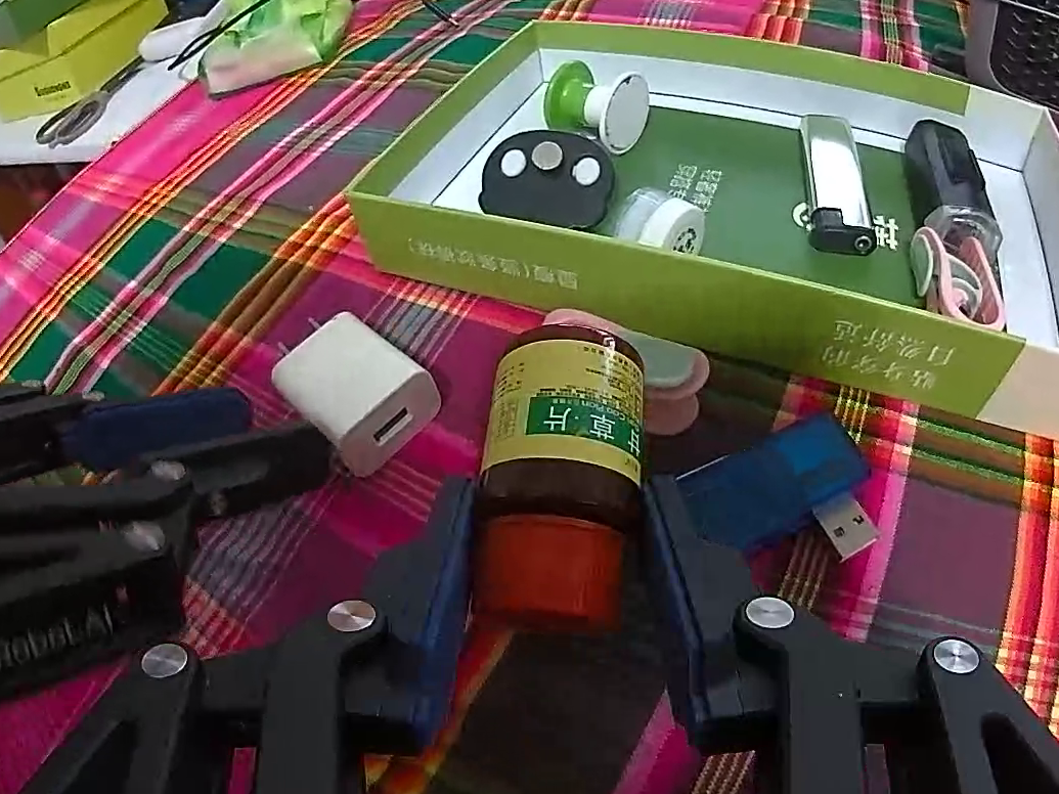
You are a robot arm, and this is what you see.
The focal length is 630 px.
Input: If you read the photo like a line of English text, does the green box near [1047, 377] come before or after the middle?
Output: after
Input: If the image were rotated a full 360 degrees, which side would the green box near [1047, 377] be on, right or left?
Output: right
